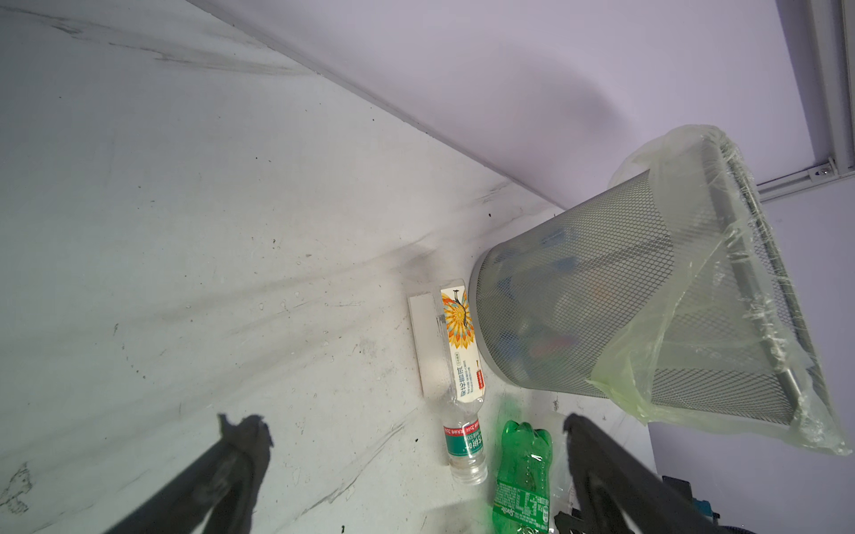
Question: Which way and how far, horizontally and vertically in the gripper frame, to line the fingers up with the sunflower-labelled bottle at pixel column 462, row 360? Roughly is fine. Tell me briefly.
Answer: The gripper should go 4 cm right and 14 cm down.

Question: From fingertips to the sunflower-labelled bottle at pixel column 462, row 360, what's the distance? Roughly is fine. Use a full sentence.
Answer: Right now, the sunflower-labelled bottle at pixel column 462, row 360 is 23 cm from the gripper tips.

